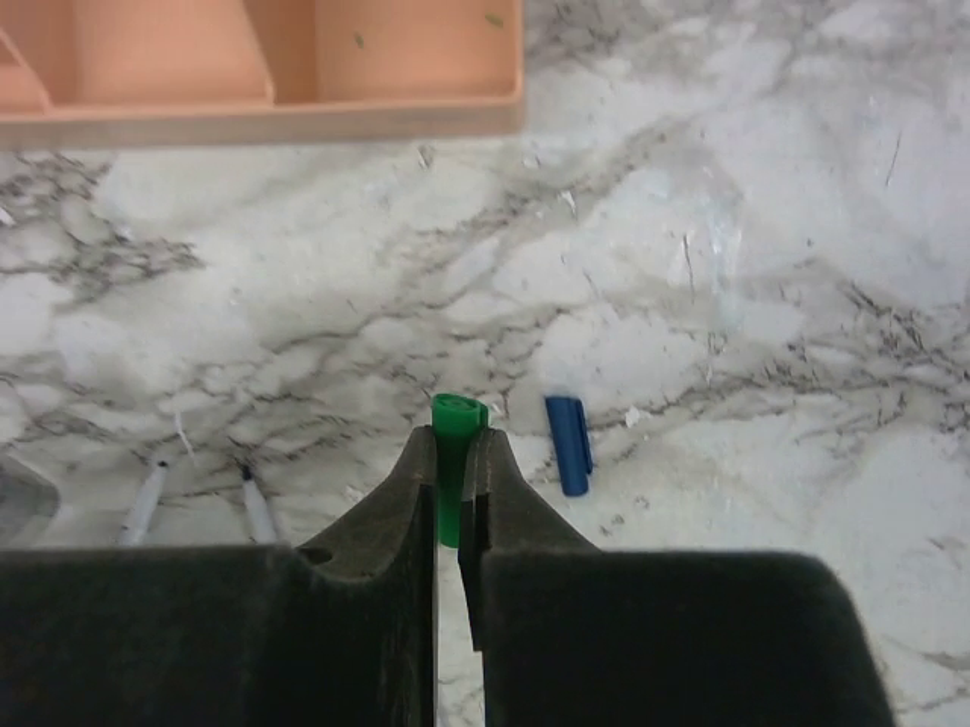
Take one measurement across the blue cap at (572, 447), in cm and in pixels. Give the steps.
Real span ≈ 4.1 cm
Edges: (561, 396), (582, 494)
Apparent span = sqrt((582 - 561)^2 + (494 - 396)^2) = 100 px
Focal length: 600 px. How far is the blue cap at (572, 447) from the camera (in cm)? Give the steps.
Distance from the camera = focal length * real span / apparent span = 600 * 4.1 / 100 = 24.6 cm
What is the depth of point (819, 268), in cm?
22.9
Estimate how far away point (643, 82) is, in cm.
22.4
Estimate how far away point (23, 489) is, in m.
0.27
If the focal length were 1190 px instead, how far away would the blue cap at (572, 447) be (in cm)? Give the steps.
Distance from the camera = focal length * real span / apparent span = 1190 * 4.1 / 100 = 48.8 cm
